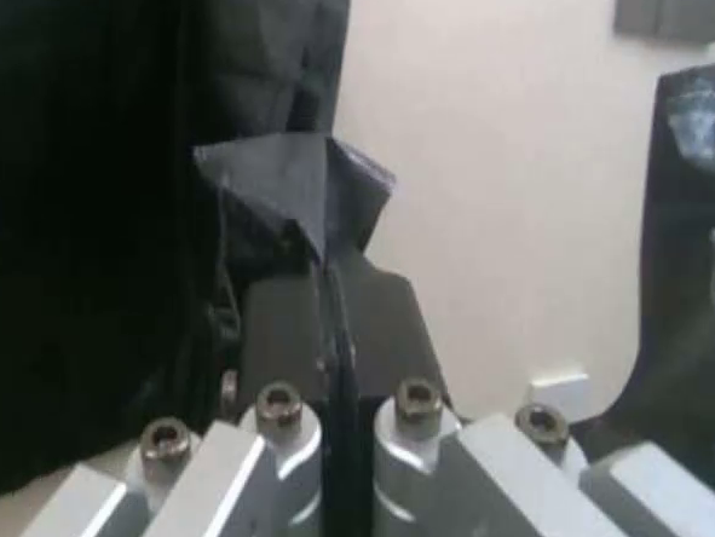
What distance is the surface at [286, 300] from the camera at?
Answer:
The surface at [286, 300] sits about 136 mm away.
Next, the distance between the surface at [264, 205] and the surface at [401, 111].
Answer:
My estimate is 316 mm.
How far does the surface at [286, 300] sit from the surface at [304, 231]?
Answer:
It's about 21 mm.
From the camera's point of view, is the surface at [403, 242] or the surface at [307, 235] farther away?
Answer:
The surface at [403, 242] is farther.
